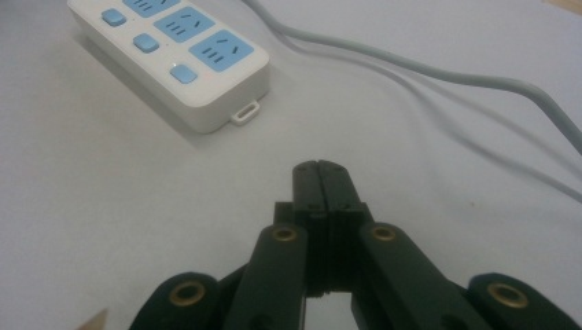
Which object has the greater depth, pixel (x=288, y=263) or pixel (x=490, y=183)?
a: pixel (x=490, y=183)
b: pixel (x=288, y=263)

a

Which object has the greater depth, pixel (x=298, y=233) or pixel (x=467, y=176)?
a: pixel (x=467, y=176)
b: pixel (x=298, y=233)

a

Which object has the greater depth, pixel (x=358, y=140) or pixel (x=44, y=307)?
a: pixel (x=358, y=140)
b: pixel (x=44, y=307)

a

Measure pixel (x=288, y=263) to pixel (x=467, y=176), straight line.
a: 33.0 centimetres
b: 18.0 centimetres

b

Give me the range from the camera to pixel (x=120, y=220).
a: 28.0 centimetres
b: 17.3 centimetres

b

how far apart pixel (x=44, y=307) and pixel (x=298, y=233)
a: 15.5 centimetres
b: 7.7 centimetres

a

